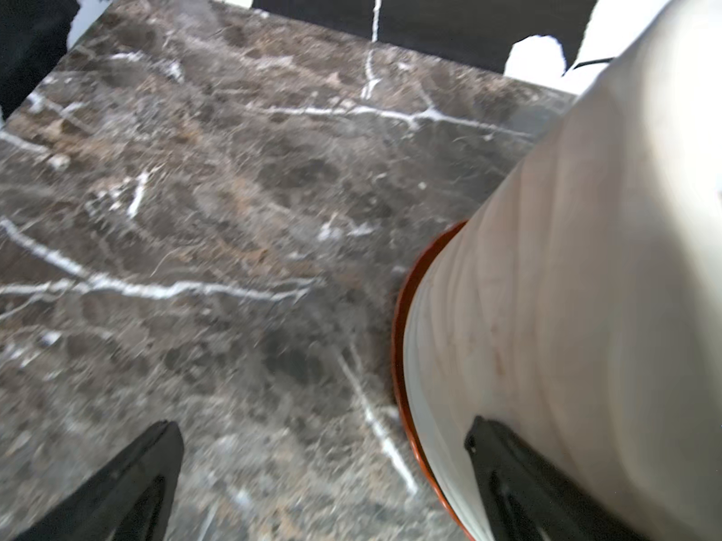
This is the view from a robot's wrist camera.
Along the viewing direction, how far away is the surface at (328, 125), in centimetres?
~28.0 cm
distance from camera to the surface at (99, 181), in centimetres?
~21.4 cm
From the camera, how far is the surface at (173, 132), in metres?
~0.244 m
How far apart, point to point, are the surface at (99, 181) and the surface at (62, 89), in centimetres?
~10.9 cm
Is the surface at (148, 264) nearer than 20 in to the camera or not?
yes
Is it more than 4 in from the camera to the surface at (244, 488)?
yes
